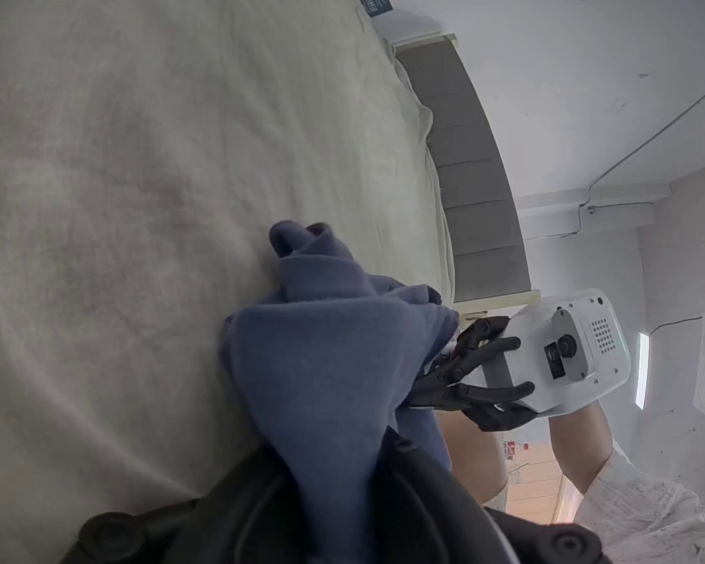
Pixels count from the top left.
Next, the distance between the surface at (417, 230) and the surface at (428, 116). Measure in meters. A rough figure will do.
Roughly 0.62 m

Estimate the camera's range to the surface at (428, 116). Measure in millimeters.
Roughly 924 mm

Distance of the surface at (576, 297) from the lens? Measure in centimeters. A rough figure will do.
Roughly 19 cm

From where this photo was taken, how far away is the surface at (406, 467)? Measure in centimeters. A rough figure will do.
Roughly 7 cm

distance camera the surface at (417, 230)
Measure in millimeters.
Roughly 583 mm

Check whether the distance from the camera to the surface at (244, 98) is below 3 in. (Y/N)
N

